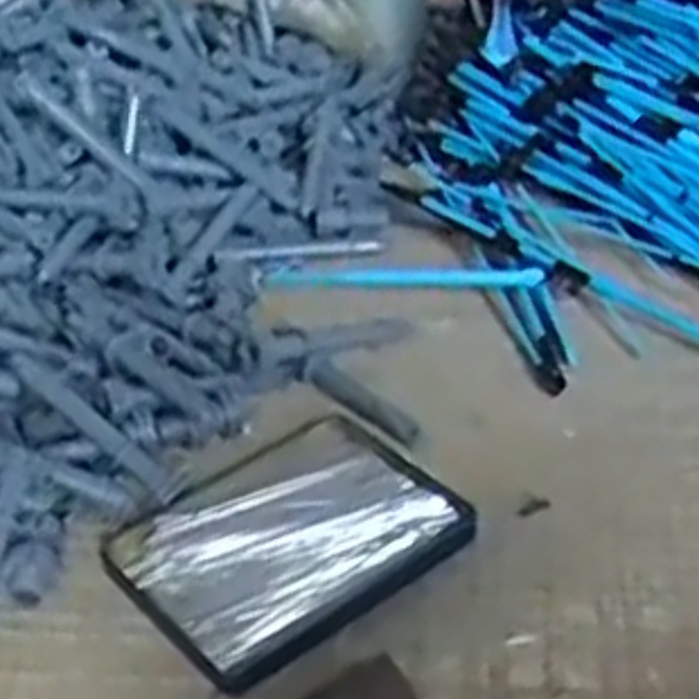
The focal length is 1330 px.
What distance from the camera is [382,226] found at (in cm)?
72.1

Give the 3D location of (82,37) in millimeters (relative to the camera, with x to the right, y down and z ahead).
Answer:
(-154, -179, 776)

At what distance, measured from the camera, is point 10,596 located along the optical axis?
0.512m

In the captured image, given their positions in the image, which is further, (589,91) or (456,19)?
(456,19)

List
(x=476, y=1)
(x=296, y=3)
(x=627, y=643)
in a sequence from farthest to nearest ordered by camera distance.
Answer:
(x=476, y=1) → (x=296, y=3) → (x=627, y=643)

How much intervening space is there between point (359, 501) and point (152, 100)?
28.1 centimetres

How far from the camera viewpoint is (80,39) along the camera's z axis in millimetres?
776

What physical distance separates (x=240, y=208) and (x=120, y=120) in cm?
8.5

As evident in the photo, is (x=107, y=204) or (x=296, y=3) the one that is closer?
(x=107, y=204)

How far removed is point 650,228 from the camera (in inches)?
26.77

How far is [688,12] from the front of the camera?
669 millimetres

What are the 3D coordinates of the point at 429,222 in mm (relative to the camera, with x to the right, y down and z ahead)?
(42, -66, 705)

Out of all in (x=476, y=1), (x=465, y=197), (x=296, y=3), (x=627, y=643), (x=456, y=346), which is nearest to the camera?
(x=627, y=643)

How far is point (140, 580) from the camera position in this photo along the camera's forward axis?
528mm

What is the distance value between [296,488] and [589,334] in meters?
0.171

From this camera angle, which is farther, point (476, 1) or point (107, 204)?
point (476, 1)

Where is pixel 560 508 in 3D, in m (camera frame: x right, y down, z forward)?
(0.088, 0.066, 0.553)

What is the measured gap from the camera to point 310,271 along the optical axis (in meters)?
0.691

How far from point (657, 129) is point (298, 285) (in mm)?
196

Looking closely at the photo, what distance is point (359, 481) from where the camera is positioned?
56.0cm

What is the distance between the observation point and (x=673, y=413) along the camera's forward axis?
1.957 feet

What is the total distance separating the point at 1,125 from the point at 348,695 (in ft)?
1.250

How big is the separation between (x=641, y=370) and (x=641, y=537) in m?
0.111
